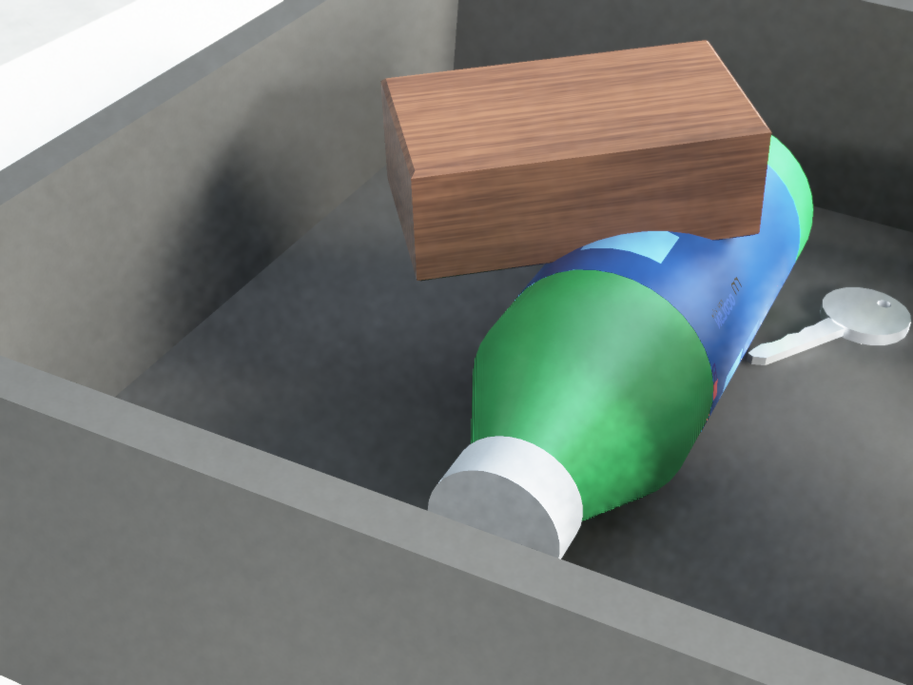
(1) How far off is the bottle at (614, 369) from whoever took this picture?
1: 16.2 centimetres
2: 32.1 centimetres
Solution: 2
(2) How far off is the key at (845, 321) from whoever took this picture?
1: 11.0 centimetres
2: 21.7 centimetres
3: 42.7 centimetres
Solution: 3
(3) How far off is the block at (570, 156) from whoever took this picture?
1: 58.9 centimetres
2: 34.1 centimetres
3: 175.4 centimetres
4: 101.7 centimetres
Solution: 2
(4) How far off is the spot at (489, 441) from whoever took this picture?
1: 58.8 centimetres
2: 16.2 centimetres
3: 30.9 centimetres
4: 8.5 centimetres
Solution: 3
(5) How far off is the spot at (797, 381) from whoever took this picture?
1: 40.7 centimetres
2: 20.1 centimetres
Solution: 1
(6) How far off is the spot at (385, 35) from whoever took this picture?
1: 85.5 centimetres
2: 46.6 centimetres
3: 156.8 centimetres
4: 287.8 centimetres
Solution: 2
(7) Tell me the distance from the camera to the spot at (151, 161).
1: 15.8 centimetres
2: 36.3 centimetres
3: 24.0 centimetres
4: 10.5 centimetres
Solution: 2
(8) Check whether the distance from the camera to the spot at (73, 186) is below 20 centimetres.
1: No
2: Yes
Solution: 1
